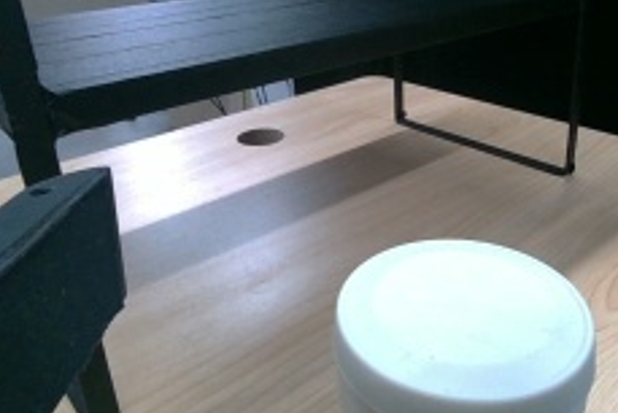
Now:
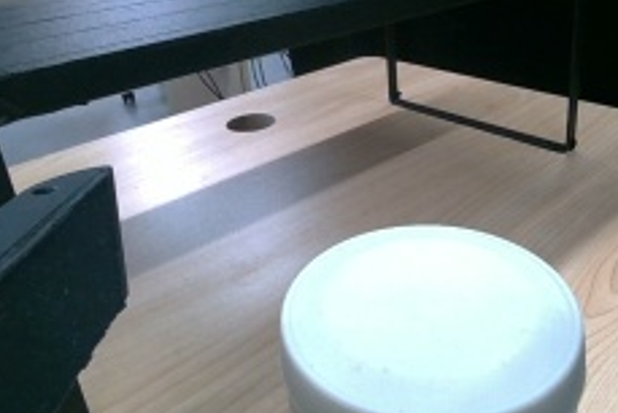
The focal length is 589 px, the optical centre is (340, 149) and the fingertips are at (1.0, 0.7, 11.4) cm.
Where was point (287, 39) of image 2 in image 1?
[315, 63]
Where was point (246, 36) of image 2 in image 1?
[280, 60]
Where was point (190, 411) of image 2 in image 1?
[211, 409]
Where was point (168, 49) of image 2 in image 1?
[210, 71]
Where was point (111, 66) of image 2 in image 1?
[159, 85]
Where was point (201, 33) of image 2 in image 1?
[239, 57]
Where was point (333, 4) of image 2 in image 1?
[359, 31]
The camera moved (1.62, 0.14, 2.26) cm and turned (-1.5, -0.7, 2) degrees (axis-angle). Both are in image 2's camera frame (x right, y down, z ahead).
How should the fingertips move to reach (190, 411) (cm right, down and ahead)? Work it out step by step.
Same point in image 1: (211, 409)
Lens distortion: small
Corrected for the turn = (211, 409) rotated by (1.5, 0.7, -2) degrees = (229, 394)
Shift in x = 229 - 190 = 39 px
Pixels from centre = 229 - 340 = -111 px
Depth = (focal length × move right - pixels from centre × move ahead) / shift = (589 × 1.62 - (-111) × 2.26) / 39 = (954.18 - (-250.86)) / 39 = 1205.04 / 39 = 30.9 cm
Right of the camera = (x - centre x) × depth / focal length = (190 - 340) × 30.9 / 589 = -7.9 cm
Down from the camera = (y - centre y) × depth / focal length = (411 - 149) × 30.9 / 589 = 13.7 cm
From the fingertips = (right, down, depth) - fingertips = (-7.9, 13.7, 30.9) - (1.0, 0.7, 11.4) = (-8.9, 13.0, 19.5) cm
Is that point where the fingertips would close? no
